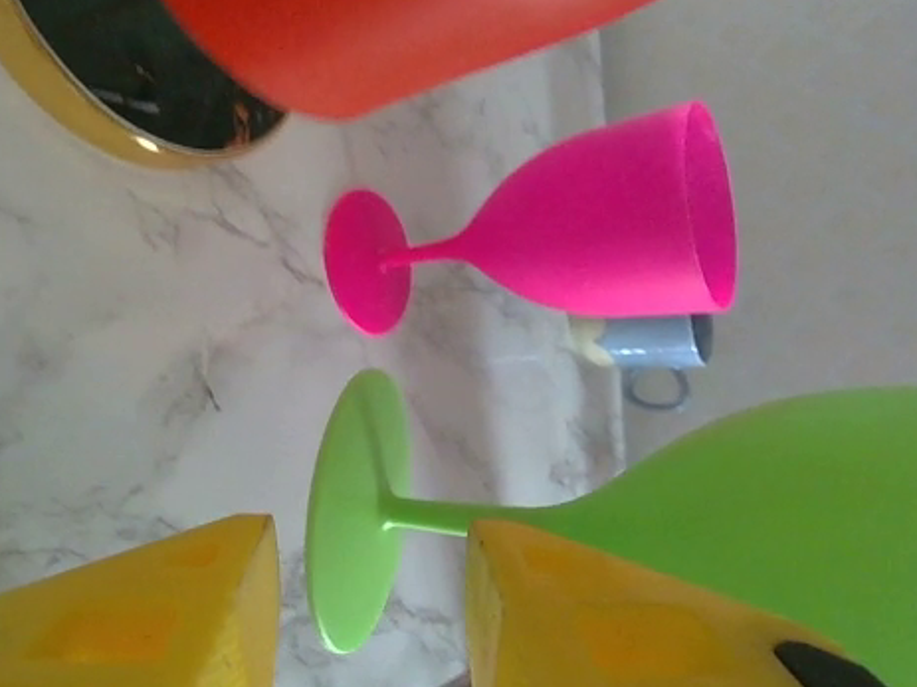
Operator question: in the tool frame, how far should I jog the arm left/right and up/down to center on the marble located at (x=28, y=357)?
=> left: 108 mm; down: 56 mm
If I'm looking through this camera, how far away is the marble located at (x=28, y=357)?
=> approx. 239 mm
